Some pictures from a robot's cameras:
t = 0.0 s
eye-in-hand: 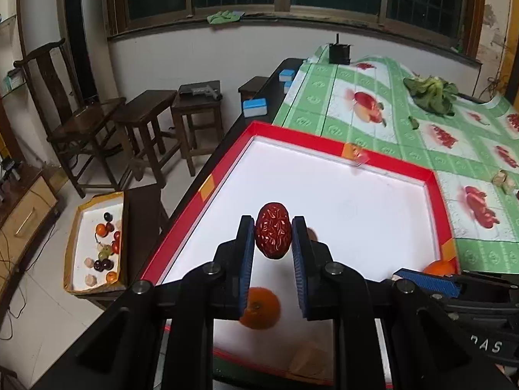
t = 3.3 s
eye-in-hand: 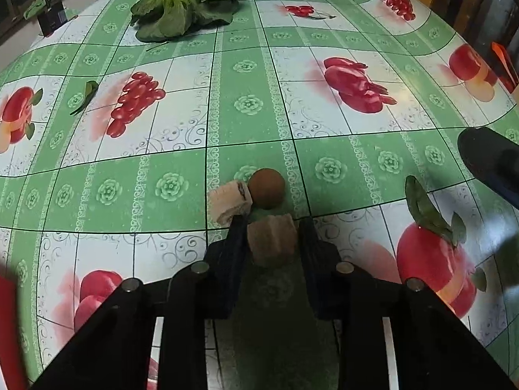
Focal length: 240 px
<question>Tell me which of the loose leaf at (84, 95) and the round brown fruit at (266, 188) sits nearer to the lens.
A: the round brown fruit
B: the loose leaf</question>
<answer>A</answer>
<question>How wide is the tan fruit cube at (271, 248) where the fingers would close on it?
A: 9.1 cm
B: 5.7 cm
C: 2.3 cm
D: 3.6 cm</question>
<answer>C</answer>
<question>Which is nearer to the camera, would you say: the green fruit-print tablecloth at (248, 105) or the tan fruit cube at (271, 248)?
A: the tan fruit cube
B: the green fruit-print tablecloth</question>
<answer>A</answer>
